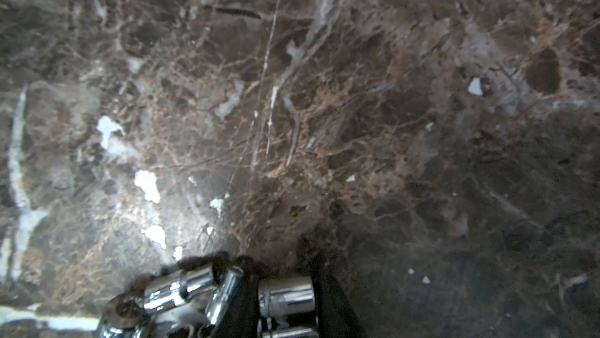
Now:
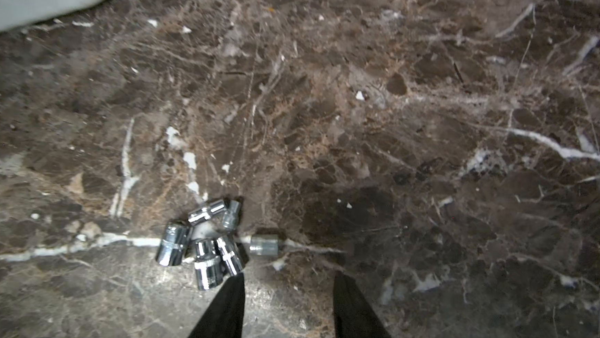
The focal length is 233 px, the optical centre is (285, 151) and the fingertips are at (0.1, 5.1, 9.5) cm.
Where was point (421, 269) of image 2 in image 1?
out of view
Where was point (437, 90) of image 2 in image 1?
out of view
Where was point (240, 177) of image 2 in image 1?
[243, 222]
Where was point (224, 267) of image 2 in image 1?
out of view
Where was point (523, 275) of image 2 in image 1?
out of view
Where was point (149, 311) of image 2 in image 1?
out of view
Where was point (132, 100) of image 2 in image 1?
[17, 51]
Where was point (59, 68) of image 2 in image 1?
out of view
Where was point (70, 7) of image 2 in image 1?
out of view
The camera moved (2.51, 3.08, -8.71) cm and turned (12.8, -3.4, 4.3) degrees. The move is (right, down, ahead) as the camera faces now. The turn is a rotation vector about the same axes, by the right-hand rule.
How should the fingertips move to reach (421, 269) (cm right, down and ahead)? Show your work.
Match in image 1: out of view, so can't triangulate
Estimated depth ≈ 16.5 cm
Right of the camera ≈ 9.6 cm
Down from the camera ≈ 7.8 cm
Offset = (right, down, depth) - fingertips = (9.6, 7.8, 16.5) - (0.1, 5.1, 9.5) = (9.5, 2.7, 7.0) cm
Would the fingertips close on that exact spot? no
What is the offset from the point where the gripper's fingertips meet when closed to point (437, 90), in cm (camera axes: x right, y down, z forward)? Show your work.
Match in image 1: out of view, so can't triangulate
Estimated depth ≈ 18.2 cm
Right of the camera ≈ 11.9 cm
Down from the camera ≈ -4.4 cm
Offset = (right, down, depth) - fingertips = (11.9, -4.4, 18.2) - (0.1, 5.1, 9.5) = (11.8, -9.5, 8.7) cm
Would the fingertips close on that exact spot? no
